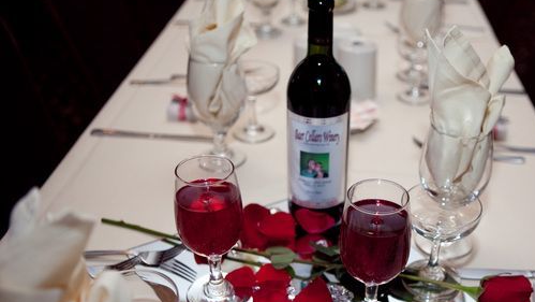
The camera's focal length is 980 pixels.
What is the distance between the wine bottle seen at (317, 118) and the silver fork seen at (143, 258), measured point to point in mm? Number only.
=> 257
